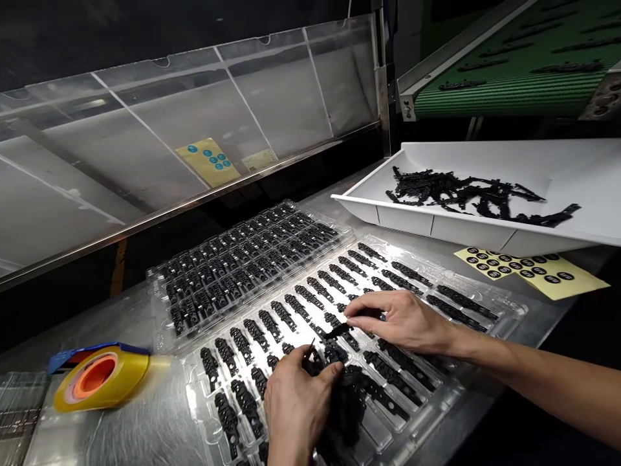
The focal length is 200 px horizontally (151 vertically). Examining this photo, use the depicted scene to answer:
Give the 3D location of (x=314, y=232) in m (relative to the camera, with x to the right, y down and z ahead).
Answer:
(0.014, -0.001, 0.512)

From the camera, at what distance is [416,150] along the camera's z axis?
632 millimetres

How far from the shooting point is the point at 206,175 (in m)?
0.546

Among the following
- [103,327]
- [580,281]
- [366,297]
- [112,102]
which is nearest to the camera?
[366,297]

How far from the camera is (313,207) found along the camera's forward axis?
66.8 centimetres

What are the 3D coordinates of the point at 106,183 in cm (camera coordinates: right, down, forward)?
(-42.2, -13.7, 46.6)

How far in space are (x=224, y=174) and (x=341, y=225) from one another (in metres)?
0.358

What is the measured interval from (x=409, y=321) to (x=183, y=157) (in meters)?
0.606

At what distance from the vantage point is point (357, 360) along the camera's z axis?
0.955ft

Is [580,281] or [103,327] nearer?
[580,281]

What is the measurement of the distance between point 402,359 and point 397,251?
0.796ft

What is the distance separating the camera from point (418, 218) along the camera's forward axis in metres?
0.398

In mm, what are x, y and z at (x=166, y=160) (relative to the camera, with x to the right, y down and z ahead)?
(-327, -220, 503)

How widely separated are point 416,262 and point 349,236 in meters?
0.169

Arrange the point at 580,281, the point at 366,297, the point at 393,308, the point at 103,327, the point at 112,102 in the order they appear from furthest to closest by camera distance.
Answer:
the point at 103,327, the point at 112,102, the point at 580,281, the point at 366,297, the point at 393,308

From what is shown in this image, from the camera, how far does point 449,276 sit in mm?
345

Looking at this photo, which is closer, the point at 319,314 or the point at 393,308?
the point at 393,308

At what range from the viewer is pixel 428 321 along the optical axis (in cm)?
20.5

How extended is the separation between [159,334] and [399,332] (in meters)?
0.446

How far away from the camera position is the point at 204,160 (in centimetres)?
52.2

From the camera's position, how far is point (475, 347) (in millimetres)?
189

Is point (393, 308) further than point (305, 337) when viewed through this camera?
No

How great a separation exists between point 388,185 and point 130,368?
768 mm
